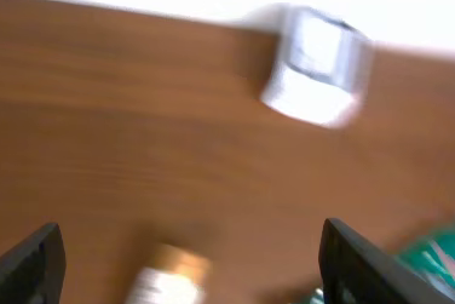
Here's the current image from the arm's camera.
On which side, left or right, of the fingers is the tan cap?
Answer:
Left, I think.
